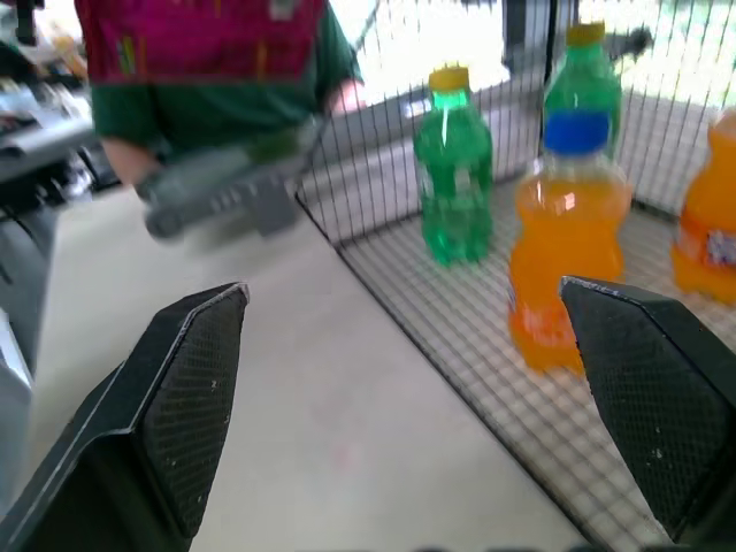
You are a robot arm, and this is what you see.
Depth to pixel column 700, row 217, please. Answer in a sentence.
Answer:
The distance from the camera to pixel column 700, row 217 is 27.2 centimetres.
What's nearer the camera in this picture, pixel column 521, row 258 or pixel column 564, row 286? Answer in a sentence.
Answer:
In this photo, of pixel column 521, row 258 and pixel column 564, row 286, the one closer to the camera is pixel column 564, row 286.
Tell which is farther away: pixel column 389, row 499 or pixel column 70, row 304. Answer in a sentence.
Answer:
Ranking pixel column 389, row 499 and pixel column 70, row 304 by depth, the farther comes out as pixel column 70, row 304.
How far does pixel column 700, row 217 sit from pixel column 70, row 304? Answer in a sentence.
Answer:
The distance of pixel column 70, row 304 from pixel column 700, row 217 is about 53.8 centimetres.
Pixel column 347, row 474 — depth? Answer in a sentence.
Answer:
The camera is separated from pixel column 347, row 474 by 25.2 centimetres.
